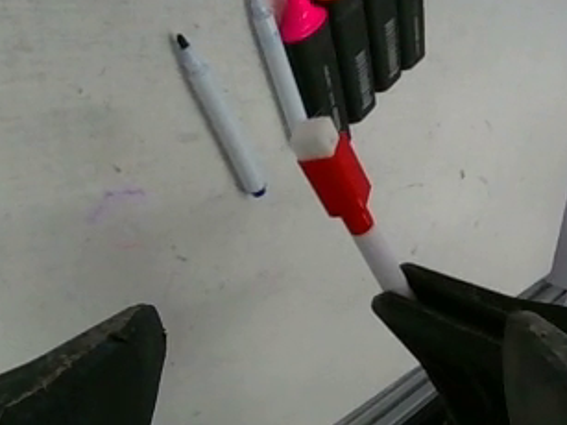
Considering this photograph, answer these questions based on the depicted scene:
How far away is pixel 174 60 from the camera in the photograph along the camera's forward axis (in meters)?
0.29

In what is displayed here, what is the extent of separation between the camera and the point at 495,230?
609 mm

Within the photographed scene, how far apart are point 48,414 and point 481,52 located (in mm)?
448

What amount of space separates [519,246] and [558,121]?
123 millimetres

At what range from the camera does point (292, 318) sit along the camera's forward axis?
1.321 ft

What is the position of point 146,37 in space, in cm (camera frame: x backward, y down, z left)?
(-27.6, -6.4, 5.0)

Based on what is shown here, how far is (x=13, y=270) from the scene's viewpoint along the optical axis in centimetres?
25.9

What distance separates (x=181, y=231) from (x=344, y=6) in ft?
0.41

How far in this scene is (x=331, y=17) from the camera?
33.6 centimetres

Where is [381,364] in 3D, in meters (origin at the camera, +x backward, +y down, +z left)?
(-0.506, 0.108, -0.070)

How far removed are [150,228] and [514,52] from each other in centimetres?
34.9

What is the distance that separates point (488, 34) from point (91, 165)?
0.32 meters

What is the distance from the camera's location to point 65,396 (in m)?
0.11

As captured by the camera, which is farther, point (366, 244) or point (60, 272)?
point (60, 272)

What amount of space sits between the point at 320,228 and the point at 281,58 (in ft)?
0.36

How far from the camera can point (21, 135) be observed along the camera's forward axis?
0.810ft

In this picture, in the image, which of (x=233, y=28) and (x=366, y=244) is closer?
(x=366, y=244)

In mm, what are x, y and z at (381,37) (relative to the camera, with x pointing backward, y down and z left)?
(-370, -89, -50)

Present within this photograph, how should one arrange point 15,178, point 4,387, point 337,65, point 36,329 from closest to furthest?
point 4,387 → point 15,178 → point 36,329 → point 337,65

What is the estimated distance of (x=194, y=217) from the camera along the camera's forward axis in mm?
321

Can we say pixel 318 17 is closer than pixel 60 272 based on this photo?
No

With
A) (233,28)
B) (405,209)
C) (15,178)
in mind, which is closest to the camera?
(15,178)

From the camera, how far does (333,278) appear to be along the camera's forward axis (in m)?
0.42
